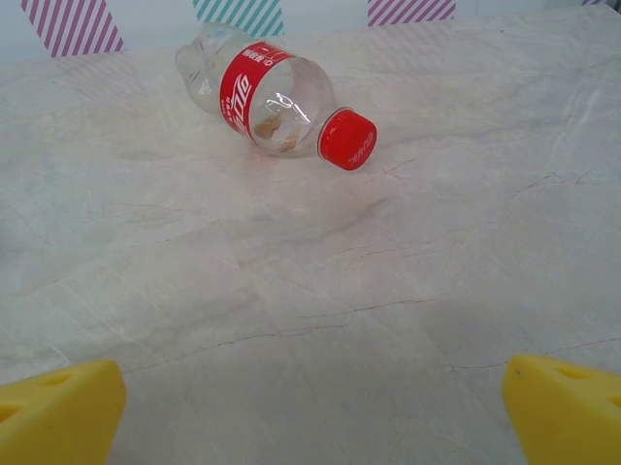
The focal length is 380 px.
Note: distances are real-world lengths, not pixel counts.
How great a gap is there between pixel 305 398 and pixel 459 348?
0.070 metres

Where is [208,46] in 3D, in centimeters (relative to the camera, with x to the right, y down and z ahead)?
(-6.9, -13.1, 26.6)

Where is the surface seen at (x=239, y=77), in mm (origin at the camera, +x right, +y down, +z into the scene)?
(-40, -94, 226)

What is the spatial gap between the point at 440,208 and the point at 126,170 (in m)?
0.211

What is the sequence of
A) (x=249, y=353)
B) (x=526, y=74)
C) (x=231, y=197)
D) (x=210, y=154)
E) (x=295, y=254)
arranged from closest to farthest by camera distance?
(x=249, y=353) → (x=295, y=254) → (x=231, y=197) → (x=210, y=154) → (x=526, y=74)

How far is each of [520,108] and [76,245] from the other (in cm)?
31.0

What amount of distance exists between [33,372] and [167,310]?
0.214ft

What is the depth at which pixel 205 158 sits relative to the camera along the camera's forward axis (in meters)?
0.268

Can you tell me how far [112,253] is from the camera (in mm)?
219

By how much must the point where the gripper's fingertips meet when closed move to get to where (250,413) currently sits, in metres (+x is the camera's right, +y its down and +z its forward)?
(-0.024, 0.039, 0.063)

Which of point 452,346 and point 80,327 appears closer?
point 452,346

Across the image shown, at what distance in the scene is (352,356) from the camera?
0.168m

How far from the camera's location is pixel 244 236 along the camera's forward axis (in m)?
0.218

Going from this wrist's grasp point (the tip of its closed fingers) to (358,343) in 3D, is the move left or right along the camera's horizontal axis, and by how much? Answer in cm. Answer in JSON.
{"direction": "right", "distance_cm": 2.2}

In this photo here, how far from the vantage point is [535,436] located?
0.082m

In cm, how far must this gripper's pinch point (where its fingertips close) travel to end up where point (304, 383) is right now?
7.5

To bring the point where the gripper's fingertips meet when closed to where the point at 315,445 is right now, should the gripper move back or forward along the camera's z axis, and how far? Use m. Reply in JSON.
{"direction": "forward", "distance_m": 0.054}

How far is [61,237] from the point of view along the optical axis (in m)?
0.232

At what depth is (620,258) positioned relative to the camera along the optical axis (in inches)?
7.32

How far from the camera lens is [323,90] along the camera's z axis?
22.2 cm

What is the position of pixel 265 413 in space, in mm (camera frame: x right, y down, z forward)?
(-17, 74, 156)

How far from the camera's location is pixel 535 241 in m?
0.197

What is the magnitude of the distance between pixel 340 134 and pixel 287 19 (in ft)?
0.828

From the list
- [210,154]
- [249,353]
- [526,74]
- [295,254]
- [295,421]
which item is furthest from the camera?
[526,74]

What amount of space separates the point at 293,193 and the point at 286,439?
0.452 feet

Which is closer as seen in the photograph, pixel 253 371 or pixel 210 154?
pixel 253 371

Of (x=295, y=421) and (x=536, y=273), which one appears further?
(x=536, y=273)
